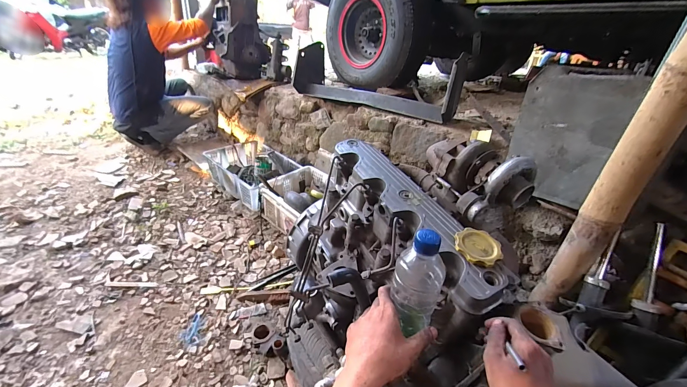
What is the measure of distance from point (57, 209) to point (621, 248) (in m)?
2.307

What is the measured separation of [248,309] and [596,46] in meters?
1.991

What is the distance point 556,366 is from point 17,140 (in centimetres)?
303.7

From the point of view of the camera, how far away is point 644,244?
2.719 ft

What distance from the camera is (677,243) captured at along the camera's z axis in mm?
800

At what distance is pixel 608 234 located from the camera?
0.813 metres

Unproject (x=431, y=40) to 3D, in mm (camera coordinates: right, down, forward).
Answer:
(651, -1136, 2177)

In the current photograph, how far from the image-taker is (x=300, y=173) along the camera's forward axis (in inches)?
61.23

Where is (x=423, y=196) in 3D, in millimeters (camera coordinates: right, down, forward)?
(166, 6, 606)

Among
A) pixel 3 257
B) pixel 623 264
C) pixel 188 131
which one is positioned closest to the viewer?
pixel 623 264

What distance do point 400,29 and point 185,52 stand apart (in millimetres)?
1582

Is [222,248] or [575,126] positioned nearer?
[575,126]

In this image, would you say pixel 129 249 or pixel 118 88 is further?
pixel 118 88

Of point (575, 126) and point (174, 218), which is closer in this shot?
point (575, 126)

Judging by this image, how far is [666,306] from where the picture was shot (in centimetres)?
78.4

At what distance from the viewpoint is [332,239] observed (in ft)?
2.404

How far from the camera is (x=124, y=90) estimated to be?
169.4cm

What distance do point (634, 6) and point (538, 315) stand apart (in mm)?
1241

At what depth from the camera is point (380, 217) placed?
0.602 m

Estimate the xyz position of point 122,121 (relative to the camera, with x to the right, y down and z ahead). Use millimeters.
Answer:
(-1323, -428, 1752)

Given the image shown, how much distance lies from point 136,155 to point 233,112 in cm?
68.1

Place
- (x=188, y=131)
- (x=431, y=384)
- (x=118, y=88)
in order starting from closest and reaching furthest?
(x=431, y=384) < (x=118, y=88) < (x=188, y=131)

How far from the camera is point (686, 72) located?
62.0cm
